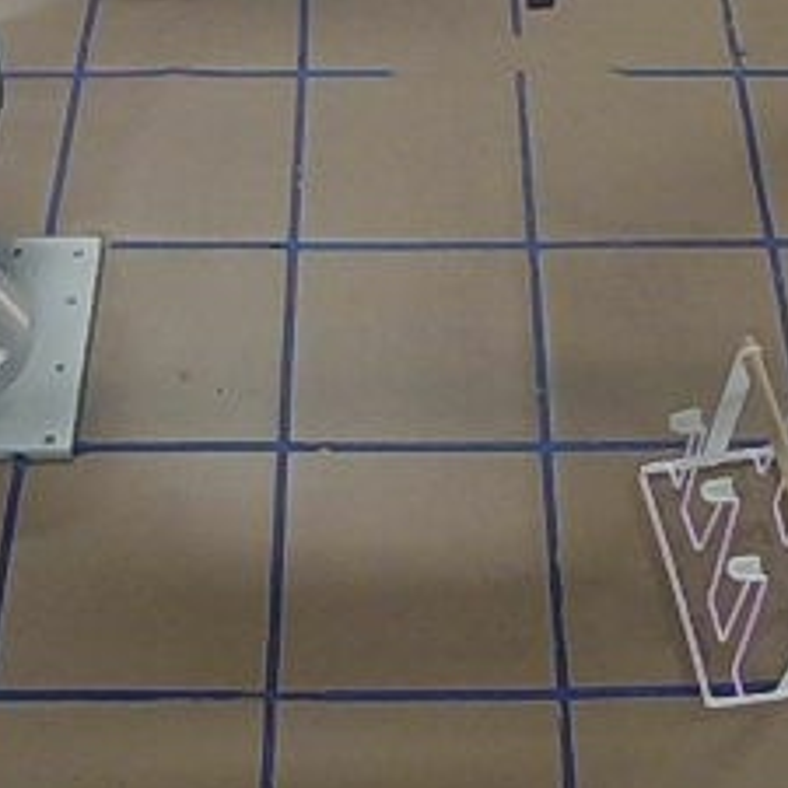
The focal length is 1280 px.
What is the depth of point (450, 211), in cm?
131.6
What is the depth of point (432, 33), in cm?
145.2
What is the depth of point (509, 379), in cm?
121.5
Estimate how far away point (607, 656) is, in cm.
107.8
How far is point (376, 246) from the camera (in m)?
1.30
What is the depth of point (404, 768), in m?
1.03
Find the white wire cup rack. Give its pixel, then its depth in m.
(744, 506), 1.146 m
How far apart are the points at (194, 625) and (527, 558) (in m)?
0.29
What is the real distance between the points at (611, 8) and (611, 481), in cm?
63.0
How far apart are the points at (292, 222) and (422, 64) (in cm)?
26.8
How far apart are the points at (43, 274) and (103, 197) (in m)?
0.12
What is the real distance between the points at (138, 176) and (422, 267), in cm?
32.0
